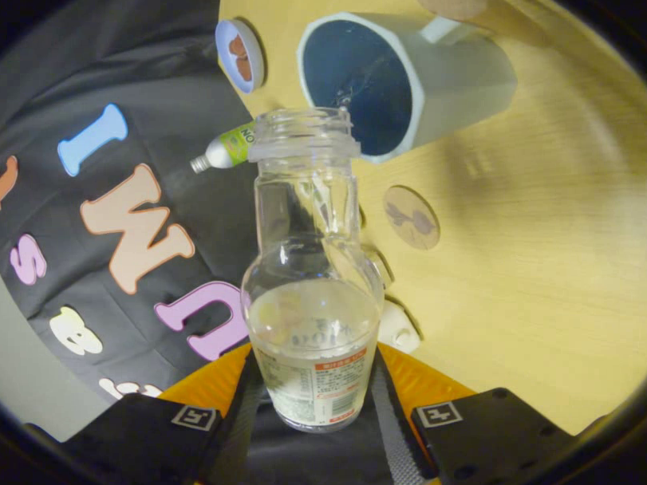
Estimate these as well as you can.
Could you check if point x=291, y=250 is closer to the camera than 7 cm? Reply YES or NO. NO
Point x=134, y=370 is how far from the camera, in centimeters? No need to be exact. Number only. 69
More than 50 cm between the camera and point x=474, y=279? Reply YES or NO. NO
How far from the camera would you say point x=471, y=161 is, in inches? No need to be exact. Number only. 7
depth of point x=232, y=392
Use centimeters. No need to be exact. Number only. 9
